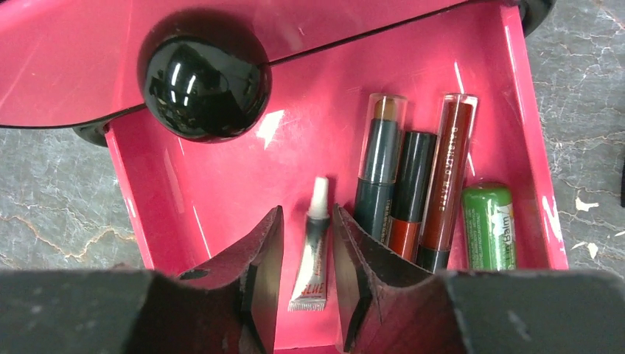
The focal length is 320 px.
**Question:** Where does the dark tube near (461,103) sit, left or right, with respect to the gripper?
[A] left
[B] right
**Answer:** [B] right

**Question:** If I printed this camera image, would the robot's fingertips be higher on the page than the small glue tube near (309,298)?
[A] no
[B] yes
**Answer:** [B] yes

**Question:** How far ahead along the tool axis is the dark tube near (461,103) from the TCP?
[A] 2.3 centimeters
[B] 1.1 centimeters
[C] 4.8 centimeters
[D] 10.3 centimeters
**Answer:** [A] 2.3 centimeters

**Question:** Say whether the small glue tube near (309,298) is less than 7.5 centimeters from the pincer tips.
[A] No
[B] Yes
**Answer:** [B] Yes

